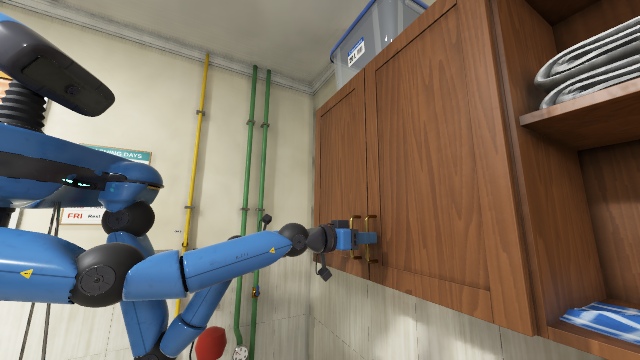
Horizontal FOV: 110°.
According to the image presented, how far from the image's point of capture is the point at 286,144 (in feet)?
5.660

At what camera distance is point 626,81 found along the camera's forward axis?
12.48 inches

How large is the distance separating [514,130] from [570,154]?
0.242 m

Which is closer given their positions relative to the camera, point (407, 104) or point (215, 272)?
point (215, 272)

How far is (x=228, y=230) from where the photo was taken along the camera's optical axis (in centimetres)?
144.2

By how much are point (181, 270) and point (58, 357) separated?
131.1cm

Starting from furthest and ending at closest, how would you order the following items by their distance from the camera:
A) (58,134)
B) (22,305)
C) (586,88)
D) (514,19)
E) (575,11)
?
1. (58,134)
2. (22,305)
3. (575,11)
4. (514,19)
5. (586,88)

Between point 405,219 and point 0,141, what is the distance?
0.824m

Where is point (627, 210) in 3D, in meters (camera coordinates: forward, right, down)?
(0.452, 0.612, 0.061)

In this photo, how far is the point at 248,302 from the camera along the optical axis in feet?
4.692

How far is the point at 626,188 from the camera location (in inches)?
17.94

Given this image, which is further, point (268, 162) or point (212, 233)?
point (268, 162)

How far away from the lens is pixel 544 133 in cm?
42.5

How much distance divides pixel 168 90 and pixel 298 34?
871 millimetres

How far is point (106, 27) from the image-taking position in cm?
128.9

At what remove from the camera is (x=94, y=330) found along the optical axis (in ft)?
3.589

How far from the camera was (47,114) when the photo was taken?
1.136 metres

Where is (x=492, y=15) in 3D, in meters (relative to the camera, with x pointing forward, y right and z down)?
(0.438, 0.333, -0.317)

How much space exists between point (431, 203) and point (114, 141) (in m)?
1.581

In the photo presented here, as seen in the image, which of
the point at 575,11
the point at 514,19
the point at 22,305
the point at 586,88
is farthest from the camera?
the point at 22,305

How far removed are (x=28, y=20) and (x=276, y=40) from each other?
124.2cm

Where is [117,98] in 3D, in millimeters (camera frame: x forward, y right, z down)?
(1279, -1141, -459)

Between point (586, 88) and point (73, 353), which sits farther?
point (73, 353)
